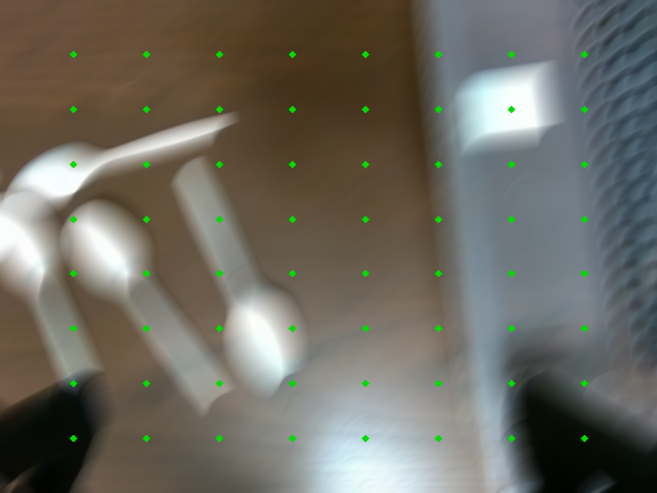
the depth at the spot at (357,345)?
The spot at (357,345) appears at a camera distance of 32.0 centimeters.
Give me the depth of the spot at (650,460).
The distance from the camera to the spot at (650,460) is 6.2 centimeters.
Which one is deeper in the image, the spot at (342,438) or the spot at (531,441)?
Between the spot at (531,441) and the spot at (342,438), the object deeper in the scene is the spot at (342,438).
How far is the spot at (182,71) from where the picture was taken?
The range from the camera to the spot at (182,71) is 32.2 centimeters.
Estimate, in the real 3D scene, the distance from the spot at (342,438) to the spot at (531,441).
The direct distance between the spot at (342,438) and the spot at (531,441) works out to 25.3 centimeters.
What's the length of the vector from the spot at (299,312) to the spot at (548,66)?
Straight-line distance, the spot at (299,312) to the spot at (548,66): 24.8 centimeters.
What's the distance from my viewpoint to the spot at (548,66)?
In this image, the depth of the spot at (548,66) is roughly 32.2 centimeters.
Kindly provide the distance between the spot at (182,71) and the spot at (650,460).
Straight-line distance, the spot at (182,71) to the spot at (650,460): 34.0 centimeters.
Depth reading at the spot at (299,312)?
The camera's distance to the spot at (299,312) comes out to 32.0 centimeters.
